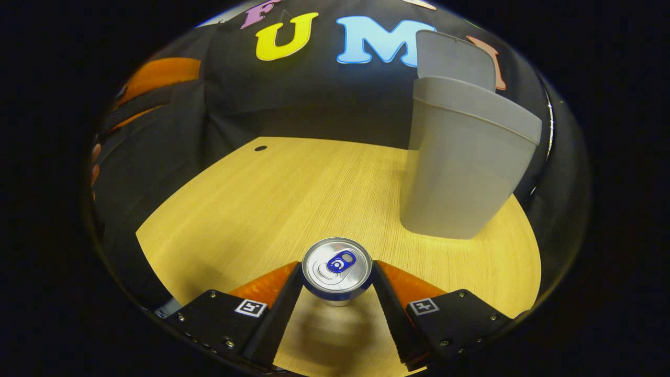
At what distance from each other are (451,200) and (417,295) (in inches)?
7.81

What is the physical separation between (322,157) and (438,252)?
0.432 metres

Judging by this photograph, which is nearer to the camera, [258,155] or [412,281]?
[412,281]

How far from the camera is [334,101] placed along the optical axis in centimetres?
50.1

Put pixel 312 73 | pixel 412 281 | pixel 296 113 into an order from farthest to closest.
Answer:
pixel 296 113
pixel 312 73
pixel 412 281

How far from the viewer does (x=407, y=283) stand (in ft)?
0.307

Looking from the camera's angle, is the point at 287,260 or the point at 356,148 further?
the point at 356,148

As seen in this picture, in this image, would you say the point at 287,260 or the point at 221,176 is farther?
the point at 221,176

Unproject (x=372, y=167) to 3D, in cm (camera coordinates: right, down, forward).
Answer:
(10.4, -8.4, 46.5)

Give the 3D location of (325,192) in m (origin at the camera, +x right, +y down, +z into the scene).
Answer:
(-0.025, -0.003, 0.381)

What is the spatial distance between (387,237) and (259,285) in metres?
0.235

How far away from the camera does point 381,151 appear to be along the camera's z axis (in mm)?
546

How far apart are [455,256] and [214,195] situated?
59.5 centimetres

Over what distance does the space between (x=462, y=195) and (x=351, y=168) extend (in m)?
0.314

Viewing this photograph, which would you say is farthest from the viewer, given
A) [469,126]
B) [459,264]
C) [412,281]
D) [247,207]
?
[247,207]

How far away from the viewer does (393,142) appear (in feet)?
1.816

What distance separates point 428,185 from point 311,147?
1.490ft

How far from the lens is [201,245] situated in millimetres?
247

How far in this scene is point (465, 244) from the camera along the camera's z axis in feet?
0.794

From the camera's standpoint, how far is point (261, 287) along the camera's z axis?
0.088 m

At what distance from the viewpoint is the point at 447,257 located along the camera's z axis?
0.745ft

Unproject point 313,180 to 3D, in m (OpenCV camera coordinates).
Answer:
(-0.059, -0.038, 0.421)

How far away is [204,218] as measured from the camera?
0.307 metres
